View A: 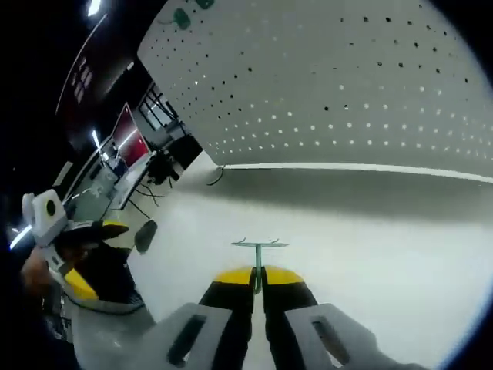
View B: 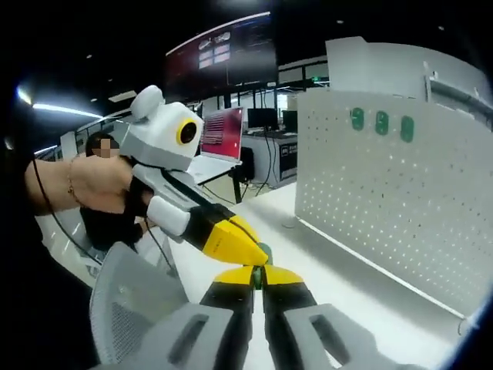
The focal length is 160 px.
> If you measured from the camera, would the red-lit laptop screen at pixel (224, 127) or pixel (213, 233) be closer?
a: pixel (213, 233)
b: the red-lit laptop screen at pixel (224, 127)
a: pixel (213, 233)
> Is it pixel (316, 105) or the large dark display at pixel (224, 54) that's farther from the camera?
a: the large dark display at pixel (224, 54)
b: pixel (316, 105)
a: the large dark display at pixel (224, 54)
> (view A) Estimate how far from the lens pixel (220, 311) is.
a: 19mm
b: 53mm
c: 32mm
b: 53mm
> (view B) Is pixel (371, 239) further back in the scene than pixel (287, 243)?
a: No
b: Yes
a: No
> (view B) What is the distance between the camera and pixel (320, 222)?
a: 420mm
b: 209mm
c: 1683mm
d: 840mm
a: 420mm
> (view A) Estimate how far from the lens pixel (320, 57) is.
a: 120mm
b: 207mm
a: 120mm
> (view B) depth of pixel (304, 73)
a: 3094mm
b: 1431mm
a: 3094mm
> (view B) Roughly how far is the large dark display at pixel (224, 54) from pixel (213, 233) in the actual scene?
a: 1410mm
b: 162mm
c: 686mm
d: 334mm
c: 686mm
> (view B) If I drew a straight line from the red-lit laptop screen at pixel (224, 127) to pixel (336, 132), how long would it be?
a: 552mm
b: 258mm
a: 552mm
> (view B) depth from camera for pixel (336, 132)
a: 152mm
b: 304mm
b: 304mm
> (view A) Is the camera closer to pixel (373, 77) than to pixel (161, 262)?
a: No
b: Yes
b: Yes
